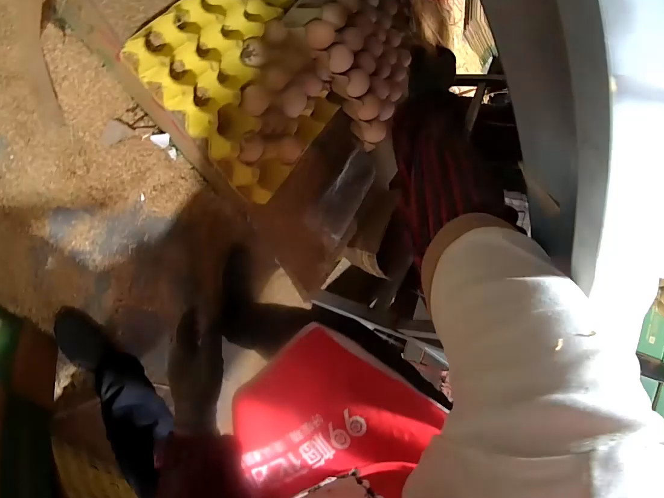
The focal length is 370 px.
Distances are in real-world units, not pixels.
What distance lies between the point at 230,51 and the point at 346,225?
1.256 ft

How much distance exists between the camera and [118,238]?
70.2 cm

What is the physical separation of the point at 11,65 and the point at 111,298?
54.7cm

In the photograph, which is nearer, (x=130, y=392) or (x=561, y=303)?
(x=561, y=303)

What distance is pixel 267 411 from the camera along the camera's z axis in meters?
0.542

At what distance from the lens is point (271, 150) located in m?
0.508

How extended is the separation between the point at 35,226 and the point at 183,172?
347 mm

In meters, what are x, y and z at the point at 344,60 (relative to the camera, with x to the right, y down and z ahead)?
(0.024, -0.267, 0.479)

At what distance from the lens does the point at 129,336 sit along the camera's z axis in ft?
2.440

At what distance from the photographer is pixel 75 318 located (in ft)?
2.110

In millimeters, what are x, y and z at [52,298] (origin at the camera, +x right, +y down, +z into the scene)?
(-566, 111, 597)

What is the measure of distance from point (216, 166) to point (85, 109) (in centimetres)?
38.0

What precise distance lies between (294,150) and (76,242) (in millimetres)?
499

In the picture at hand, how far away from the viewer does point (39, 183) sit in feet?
1.777

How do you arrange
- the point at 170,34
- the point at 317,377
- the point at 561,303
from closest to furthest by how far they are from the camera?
the point at 561,303
the point at 170,34
the point at 317,377

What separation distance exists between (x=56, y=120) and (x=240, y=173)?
0.428 metres

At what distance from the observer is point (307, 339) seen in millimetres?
548

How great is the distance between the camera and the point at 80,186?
23.86 inches

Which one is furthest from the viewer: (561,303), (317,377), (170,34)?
(317,377)

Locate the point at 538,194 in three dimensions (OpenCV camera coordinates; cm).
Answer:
(13.9, -3.4, 21.7)

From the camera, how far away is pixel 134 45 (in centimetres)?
32.9
